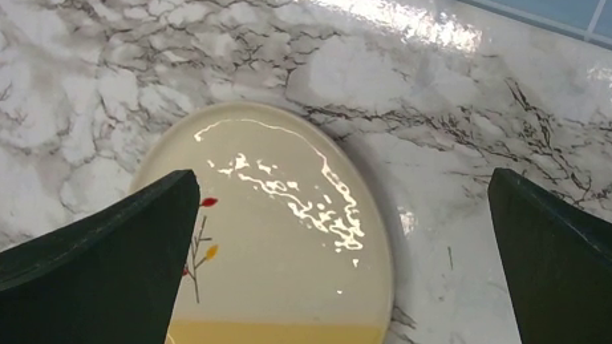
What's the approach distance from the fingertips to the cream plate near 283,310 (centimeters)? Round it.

4 centimeters.

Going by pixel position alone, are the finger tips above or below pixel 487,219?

Above.

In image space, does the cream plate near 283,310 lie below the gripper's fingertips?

Yes.

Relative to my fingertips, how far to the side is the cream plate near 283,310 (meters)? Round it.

Left: 0.04 meters.

